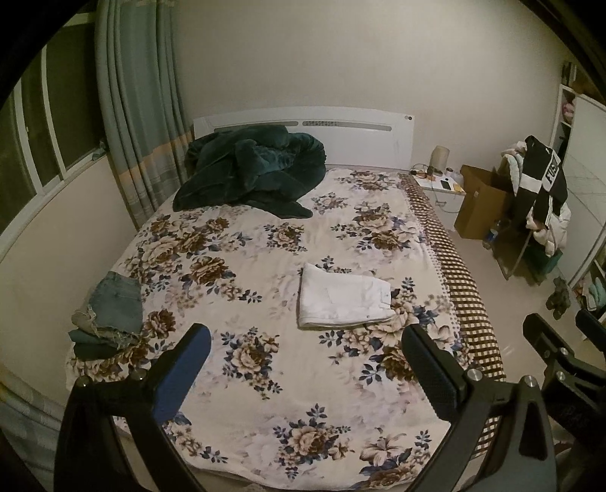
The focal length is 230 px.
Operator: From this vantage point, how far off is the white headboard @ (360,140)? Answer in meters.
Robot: In this image, the depth of the white headboard @ (360,140) is roughly 1.525 meters.
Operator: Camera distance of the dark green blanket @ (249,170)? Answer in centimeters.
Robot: Seen from the camera, the dark green blanket @ (249,170) lies at a depth of 109.0 centimeters.
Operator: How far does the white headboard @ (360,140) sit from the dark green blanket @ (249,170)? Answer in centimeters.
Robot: A string stretched from the dark green blanket @ (249,170) to the white headboard @ (360,140) would measure 91.4 centimeters.
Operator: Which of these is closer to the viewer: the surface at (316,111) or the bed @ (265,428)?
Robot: The surface at (316,111) and the bed @ (265,428) differ in depth, and the closer of them is the bed @ (265,428).
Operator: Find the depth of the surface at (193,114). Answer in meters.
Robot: The distance between the lens and the surface at (193,114) is 1.473 meters.
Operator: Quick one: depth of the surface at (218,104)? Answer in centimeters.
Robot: Seen from the camera, the surface at (218,104) lies at a depth of 143.3 centimeters.
